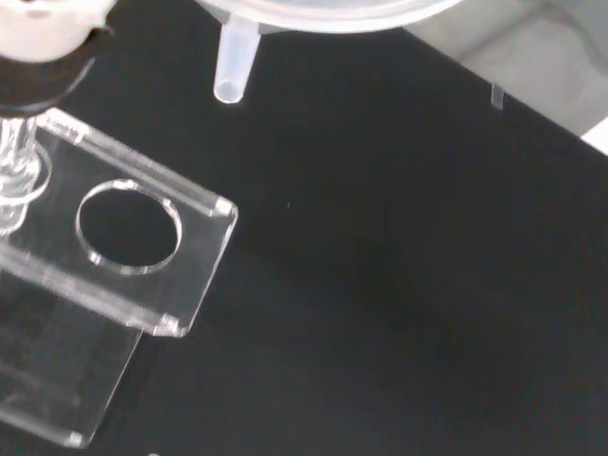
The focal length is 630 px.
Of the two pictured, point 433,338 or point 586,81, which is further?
point 586,81

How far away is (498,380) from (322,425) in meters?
0.200

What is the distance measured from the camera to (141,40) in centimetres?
59.0

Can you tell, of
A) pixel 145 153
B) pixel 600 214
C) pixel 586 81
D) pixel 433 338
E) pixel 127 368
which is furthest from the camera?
pixel 586 81

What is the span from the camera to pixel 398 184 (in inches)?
26.18

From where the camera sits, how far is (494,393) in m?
0.590

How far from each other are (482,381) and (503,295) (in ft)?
0.360

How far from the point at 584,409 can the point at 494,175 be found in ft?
0.902

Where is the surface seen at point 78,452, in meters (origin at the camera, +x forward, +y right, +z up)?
(0.401, -0.140, -0.140)

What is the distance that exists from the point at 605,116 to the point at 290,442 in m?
0.992

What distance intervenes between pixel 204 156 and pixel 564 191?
488 millimetres

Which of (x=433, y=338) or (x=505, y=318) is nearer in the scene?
(x=433, y=338)

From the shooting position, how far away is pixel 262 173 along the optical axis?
58.3cm

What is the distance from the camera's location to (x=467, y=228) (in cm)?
68.5

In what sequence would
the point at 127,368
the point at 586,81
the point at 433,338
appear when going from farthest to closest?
1. the point at 586,81
2. the point at 433,338
3. the point at 127,368

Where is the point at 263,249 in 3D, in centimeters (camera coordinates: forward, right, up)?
(54.2, -3.4, -1.8)

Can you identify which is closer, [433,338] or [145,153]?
[145,153]

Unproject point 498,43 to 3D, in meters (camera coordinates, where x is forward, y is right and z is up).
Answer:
(1.158, 0.352, 0.336)

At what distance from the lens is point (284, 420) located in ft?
1.566

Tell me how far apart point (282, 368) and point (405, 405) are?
0.379 ft

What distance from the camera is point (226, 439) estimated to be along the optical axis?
44.9cm

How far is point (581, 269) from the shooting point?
2.455ft

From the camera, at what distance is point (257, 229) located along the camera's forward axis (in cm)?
54.9
